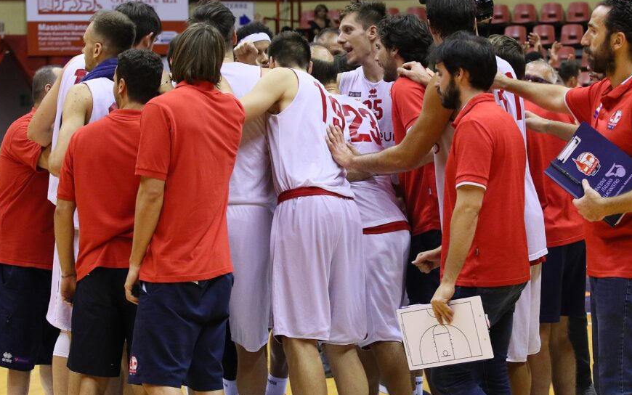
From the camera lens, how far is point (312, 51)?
4.99 m

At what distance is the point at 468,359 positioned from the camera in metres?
3.32

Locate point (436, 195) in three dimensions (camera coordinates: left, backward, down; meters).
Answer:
(-0.61, -4.35, -0.01)

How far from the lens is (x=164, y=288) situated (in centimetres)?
343

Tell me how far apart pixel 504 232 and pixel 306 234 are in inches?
37.3

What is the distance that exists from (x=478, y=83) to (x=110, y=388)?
2287mm

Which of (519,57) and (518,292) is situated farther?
(519,57)

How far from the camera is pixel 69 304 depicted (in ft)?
13.6

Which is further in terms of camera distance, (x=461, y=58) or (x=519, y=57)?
(x=519, y=57)

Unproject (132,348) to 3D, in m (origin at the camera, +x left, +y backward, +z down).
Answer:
(0.73, -3.47, 0.61)

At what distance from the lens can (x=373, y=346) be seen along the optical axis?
436 cm

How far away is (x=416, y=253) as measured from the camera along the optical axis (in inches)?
172

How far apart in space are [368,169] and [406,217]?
58cm

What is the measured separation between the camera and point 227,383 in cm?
475

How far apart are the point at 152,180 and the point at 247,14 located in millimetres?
14925

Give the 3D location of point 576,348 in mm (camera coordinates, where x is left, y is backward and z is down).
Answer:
(-1641, -5409, 954)

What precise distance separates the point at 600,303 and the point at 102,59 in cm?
252

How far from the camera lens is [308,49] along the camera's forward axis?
4.27 m

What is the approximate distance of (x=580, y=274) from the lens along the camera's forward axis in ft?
16.0

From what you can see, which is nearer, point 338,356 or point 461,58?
point 461,58

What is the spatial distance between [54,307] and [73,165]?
2.78 feet
